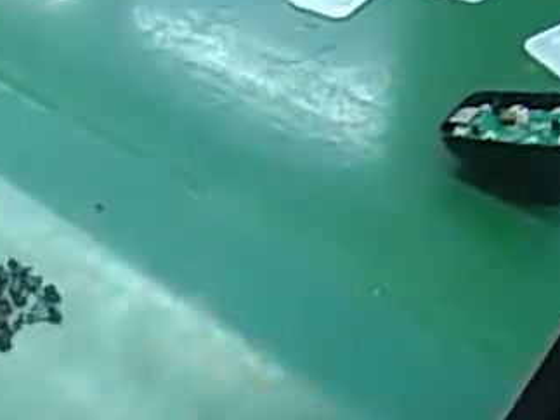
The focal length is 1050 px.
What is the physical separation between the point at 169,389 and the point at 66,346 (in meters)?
0.05

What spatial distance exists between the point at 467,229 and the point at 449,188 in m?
0.02

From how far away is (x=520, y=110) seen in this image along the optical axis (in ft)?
1.66

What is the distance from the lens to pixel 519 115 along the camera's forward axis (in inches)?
19.81

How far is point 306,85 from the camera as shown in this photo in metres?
0.67

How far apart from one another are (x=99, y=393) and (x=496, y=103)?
236 mm

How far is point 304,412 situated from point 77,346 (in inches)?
4.14

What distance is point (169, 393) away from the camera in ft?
1.38

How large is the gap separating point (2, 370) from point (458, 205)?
0.752 feet

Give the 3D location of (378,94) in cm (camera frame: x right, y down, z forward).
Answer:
(6.0, -7.0, 64.6)

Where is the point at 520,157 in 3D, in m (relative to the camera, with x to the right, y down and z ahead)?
(0.110, -0.024, 0.485)

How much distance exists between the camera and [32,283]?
462 millimetres

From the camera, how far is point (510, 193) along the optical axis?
0.50 meters

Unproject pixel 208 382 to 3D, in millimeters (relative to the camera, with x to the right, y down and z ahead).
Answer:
(-29, 70, 423)

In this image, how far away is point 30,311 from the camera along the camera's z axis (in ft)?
1.49

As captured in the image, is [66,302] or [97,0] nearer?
[66,302]

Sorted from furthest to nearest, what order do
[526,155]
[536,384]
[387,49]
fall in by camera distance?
1. [387,49]
2. [526,155]
3. [536,384]

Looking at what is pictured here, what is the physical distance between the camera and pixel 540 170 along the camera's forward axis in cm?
48.5

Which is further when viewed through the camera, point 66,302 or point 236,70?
point 236,70

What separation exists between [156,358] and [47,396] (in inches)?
1.86

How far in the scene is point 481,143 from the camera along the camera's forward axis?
49.5 centimetres

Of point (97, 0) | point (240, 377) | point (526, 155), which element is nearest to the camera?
point (240, 377)

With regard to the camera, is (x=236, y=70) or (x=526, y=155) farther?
(x=236, y=70)
